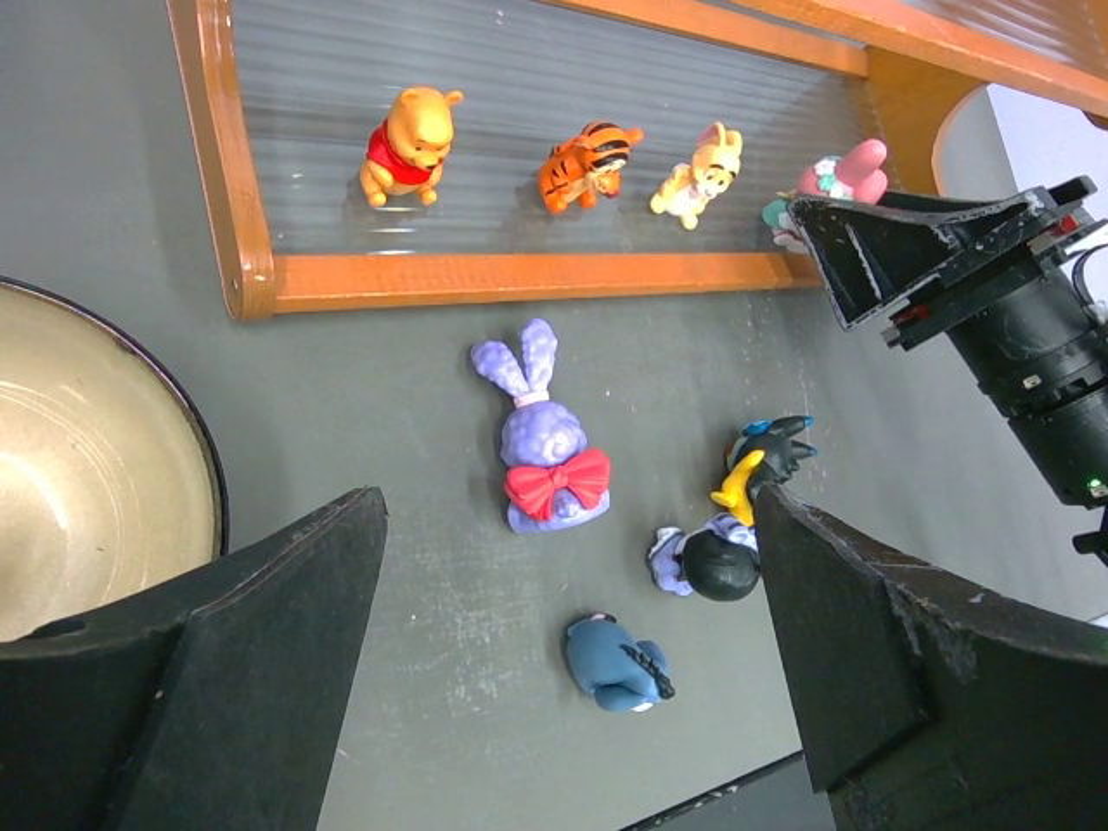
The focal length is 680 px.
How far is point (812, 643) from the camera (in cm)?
11.4
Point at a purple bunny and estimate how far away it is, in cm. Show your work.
Position in the image: (556, 485)
Opposite edges: (522, 330), (566, 526)
Apparent size = √((566 - 522)² + (526 - 330)²) = 201 px
Real size ≈ 8.7 cm
Distance = focal length × real size / apparent size = 680 × 8.7 / 201 = 29.4 cm
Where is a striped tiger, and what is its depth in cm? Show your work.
Position in the image: (582, 165)
Opposite edges: (569, 203), (605, 122)
Apparent size = √((605 - 569)² + (203 - 122)²) = 89 px
Real size ≈ 4.1 cm
Distance = focal length × real size / apparent size = 680 × 4.1 / 89 = 31.3 cm
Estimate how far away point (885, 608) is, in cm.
8.7
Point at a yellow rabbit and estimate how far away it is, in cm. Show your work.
Position in the image: (695, 182)
Opposite edges: (671, 213), (739, 132)
Apparent size = √((739 - 671)² + (213 - 132)²) = 106 px
Real size ≈ 5.1 cm
Distance = focal length × real size / apparent size = 680 × 5.1 / 106 = 32.7 cm
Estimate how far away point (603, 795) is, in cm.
28.4
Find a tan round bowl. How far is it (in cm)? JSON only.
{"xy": [113, 497], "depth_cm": 19.7}
